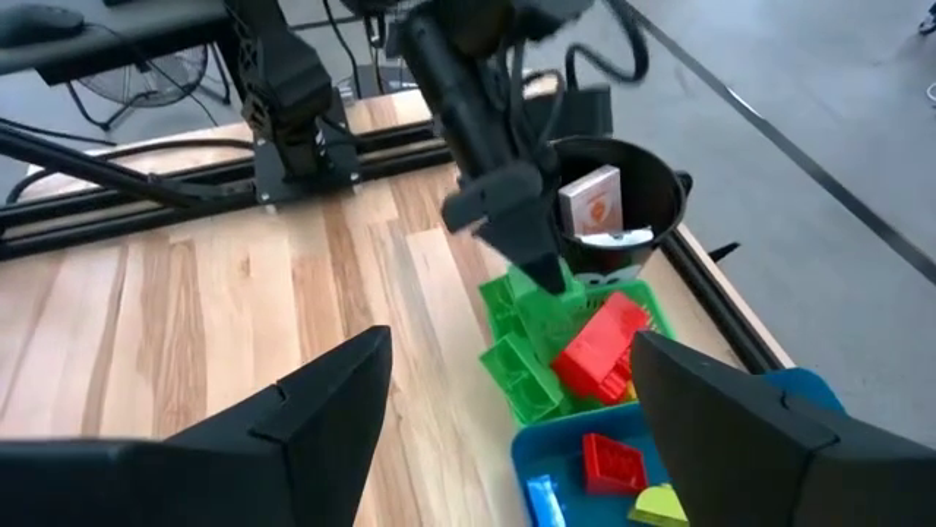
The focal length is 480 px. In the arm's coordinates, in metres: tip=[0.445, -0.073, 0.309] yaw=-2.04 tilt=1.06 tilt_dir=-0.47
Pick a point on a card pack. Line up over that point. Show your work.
Card pack: at (594, 198)
Spot straight below the gripper: below the image
Offset right in the image: about 0.115 m
Offset up in the image: about 0.307 m
Image right, in the arm's axes = (cos(yaw), sin(yaw)) = (cos(-2.04), sin(-2.04)) = (-0.452, -0.892)
Image up, in the arm's axes = (-sin(yaw), cos(yaw)) = (0.892, -0.452)
Move = offset right * image right + offset up * image up = 0.115 * (-0.452, -0.892) + 0.307 * (0.892, -0.452) = (0.222, -0.241) m
Goal = tip + move = (0.445, -0.073) + (0.222, -0.241) = (0.667, -0.314) m
Distance to move = sqrt(0.222^2 + (-0.241)^2) = 0.328 m
Lined up before moving (within 0.02 m)? 0.328 >= 0.02, so no
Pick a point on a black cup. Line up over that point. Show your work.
Black cup: at (631, 186)
Spot straight below the gripper: below the image
Offset right in the image: about 0.154 m
Offset up in the image: about 0.320 m
Image right, in the arm's axes = (cos(yaw), sin(yaw)) = (cos(-2.04), sin(-2.04)) = (-0.452, -0.892)
Image up, in the arm's axes = (-sin(yaw), cos(yaw)) = (0.892, -0.452)
Move = offset right * image right + offset up * image up = 0.154 * (-0.452, -0.892) + 0.320 * (0.892, -0.452) = (0.216, -0.282) m
Goal = tip + move = (0.445, -0.073) + (0.216, -0.282) = (0.661, -0.355) m
Distance to move = sqrt(0.216^2 + (-0.282)^2) = 0.355 m
Lined up before moving (within 0.02 m)? 0.355 >= 0.02, so no
